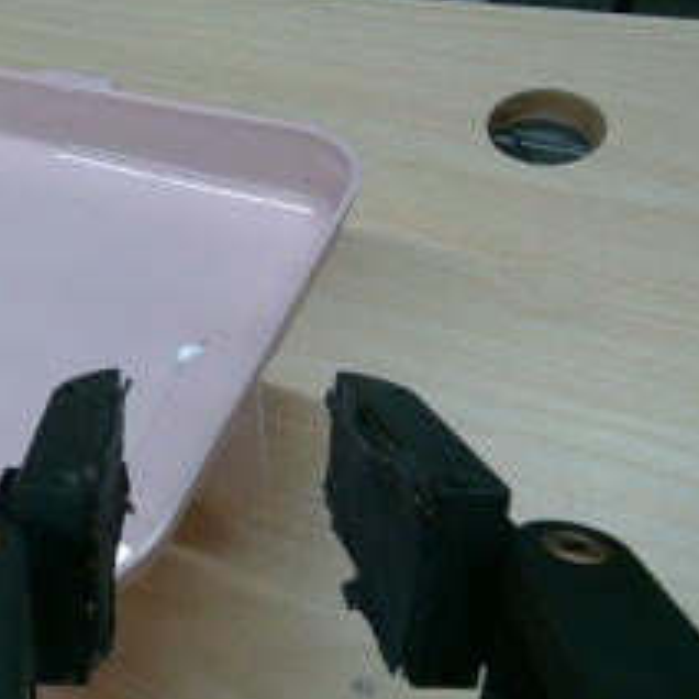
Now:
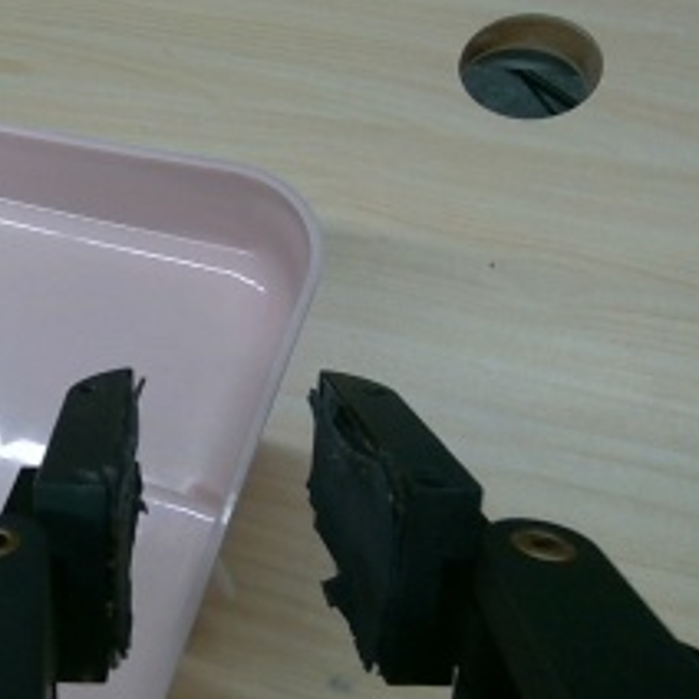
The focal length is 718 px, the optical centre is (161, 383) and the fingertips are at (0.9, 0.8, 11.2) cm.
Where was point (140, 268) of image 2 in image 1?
[214, 209]
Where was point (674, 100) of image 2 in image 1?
[665, 158]
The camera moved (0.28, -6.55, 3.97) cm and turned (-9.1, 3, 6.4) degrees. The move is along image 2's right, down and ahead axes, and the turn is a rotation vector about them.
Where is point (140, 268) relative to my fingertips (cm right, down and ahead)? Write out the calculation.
Match in image 1: (214, 209)
Lens distortion: small
Without the rotation = (214, 209) rotated by (9.1, -3, -6.4) degrees = (151, 80)
Shift in y = 80 - 268 = -188 px
Pixels from centre = 80 - 383 = -303 px
Depth = (focal length × move down - pixels from centre × move ahead) / shift = (718 × (-6.55) - (-303) × 3.97) / (-188) = (-4702.9 - (-1202.91)) / (-188) = -3499.99 / (-188) = 18.6 cm
Right of the camera = (x - centre x) × depth / focal length = (140 - 161) × 18.6 / 718 = -0.5 cm
Down from the camera = (y - centre y) × depth / focal length = (268 - 383) × 18.6 / 718 = -3.0 cm
From the fingertips = (right, down, depth) - fingertips = (-0.5, -3.0, 18.6) - (0.9, 0.8, 11.2) = (-1.4, -3.8, 7.4) cm
Would closing now pinch that exact spot? no
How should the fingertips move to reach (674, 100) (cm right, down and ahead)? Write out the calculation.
Match in image 1: (665, 158)
Lens distortion: small
Without the rotation = (665, 158) rotated by (9.1, -3, -6.4) degrees = (609, -21)
Shift in y = -21 - 100 = -121 px
Pixels from centre = -21 - 383 = -404 px
Depth = (focal length × move down - pixels from centre × move ahead) / shift = (718 × (-6.55) - (-404) × 3.97) / (-121) = (-4702.9 - (-1603.88)) / (-121) = -3099.02 / (-121) = 25.6 cm
Right of the camera ≈ 18.5 cm
Down from the camera ≈ -10.2 cm
From the fingertips = (right, down, depth) - fingertips = (18.5, -10.2, 25.6) - (0.9, 0.8, 11.2) = (17.6, -11.0, 14.4) cm
Would closing now pinch that exact spot? no
